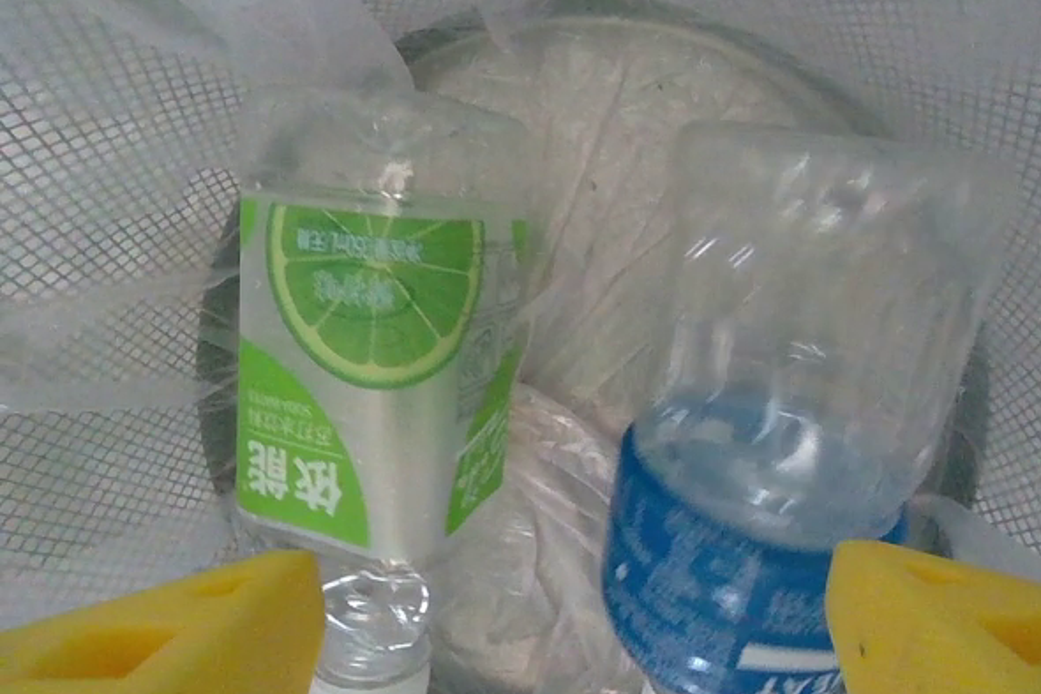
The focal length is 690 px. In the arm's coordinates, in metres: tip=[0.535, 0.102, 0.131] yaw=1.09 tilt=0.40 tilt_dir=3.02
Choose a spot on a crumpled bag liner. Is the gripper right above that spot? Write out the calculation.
Crumpled bag liner: at (583, 159)
Where the gripper would land: (625, 419)
Error right in the image ≈ -0.010 m
Error up in the image ≈ 0.071 m
Image right, in the arm's axes = (cos(yaw), sin(yaw)) = (cos(1.09), sin(1.09)) = (0.462, 0.887)
Image up, in the arm's axes = (-sin(yaw), cos(yaw)) = (-0.887, 0.462)
Move = error right · image right + error up · image up = -0.010 · (0.462, 0.887) + 0.071 · (-0.887, 0.462) = (-0.068, 0.024) m
New position = tip + move = (0.535, 0.102) + (-0.068, 0.024) = (0.467, 0.126) m
Length of the move = √((-0.068)² + 0.024²) = 0.072 m
Lined up (within 0.02 m)? 0.072 ≥ 0.02, so no
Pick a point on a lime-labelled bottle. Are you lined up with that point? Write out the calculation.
Lime-labelled bottle: at (373, 407)
Where the gripper would land: (625, 419)
Error right in the image ≈ -0.049 m
Error up in the image ≈ 0.014 m
Image right, in the arm's axes = (cos(yaw), sin(yaw)) = (cos(1.09), sin(1.09)) = (0.462, 0.887)
Image up, in the arm's axes = (-sin(yaw), cos(yaw)) = (-0.887, 0.462)
Move = error right · image right + error up · image up = -0.049 · (0.462, 0.887) + 0.014 · (-0.887, 0.462) = (-0.035, -0.037) m
New position = tip + move = (0.535, 0.102) + (-0.035, -0.037) = (0.500, 0.065) m
Length of the move = √((-0.035)² + (-0.037)²) = 0.051 m
Lined up (within 0.02 m)? 0.051 ≥ 0.02, so no
